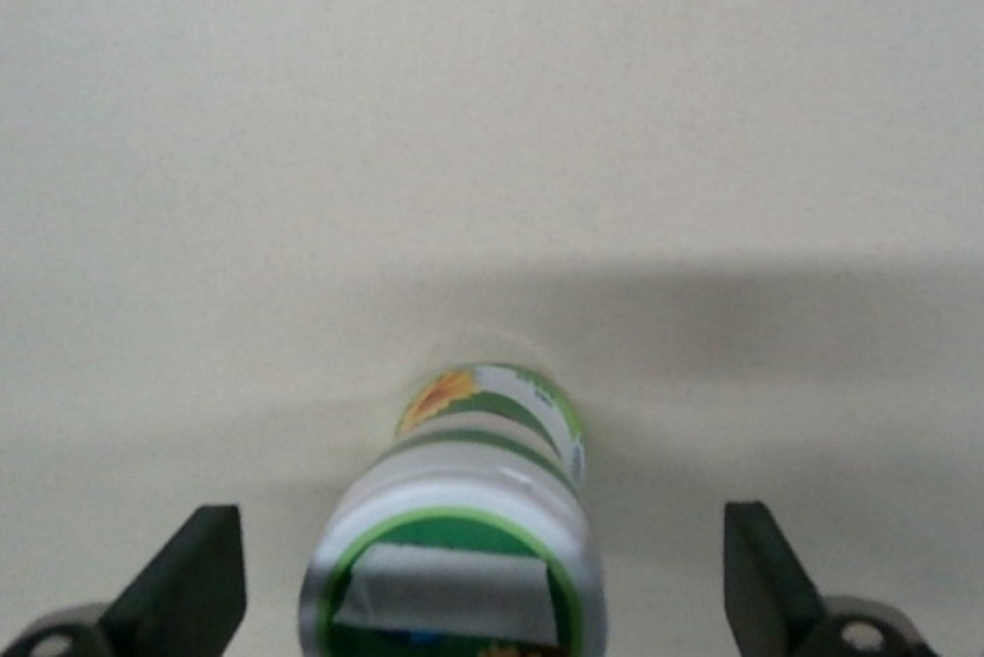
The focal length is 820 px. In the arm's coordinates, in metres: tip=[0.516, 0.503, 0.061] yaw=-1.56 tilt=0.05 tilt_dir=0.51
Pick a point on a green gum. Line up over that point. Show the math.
Green gum: at (455, 613)
Going straight down, the gripper lands at: (487, 510)
Error right in the image: about -0.002 m
Error up in the image: about -0.007 m
Image right, in the arm's axes = (cos(yaw), sin(yaw)) = (cos(-1.56), sin(-1.56)) = (0.011, -1.000)
Image up, in the arm's axes = (-sin(yaw), cos(yaw)) = (1.000, 0.011)
Move = error right * image right + error up * image up = -0.002 * (0.011, -1.000) + (-0.007) * (1.000, 0.011) = (-0.007, 0.002) m
Target = tip + move = (0.516, 0.503) + (-0.007, 0.002) = (0.509, 0.505) m
Length of the move = sqrt((-0.007)^2 + 0.002^2) = 0.007 m
Lined up to begin with (within 0.02 m)? 0.007 < 0.02, so yes
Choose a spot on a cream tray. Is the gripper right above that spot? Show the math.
Cream tray: at (530, 100)
Going straight down, the gripper lands at: (487, 510)
Error right in the image: about 0.008 m
Error up in the image: about 0.081 m
Image right, in the arm's axes = (cos(yaw), sin(yaw)) = (cos(-1.56), sin(-1.56)) = (0.011, -1.000)
Image up, in the arm's axes = (-sin(yaw), cos(yaw)) = (1.000, 0.011)
Move = error right * image right + error up * image up = 0.008 * (0.011, -1.000) + 0.081 * (1.000, 0.011) = (0.081, -0.007) m
Target = tip + move = (0.516, 0.503) + (0.081, -0.007) = (0.597, 0.496) m
Length of the move = sqrt(0.081^2 + (-0.007)^2) = 0.081 m
Lined up (within 0.02 m)? 0.081 >= 0.02, so no
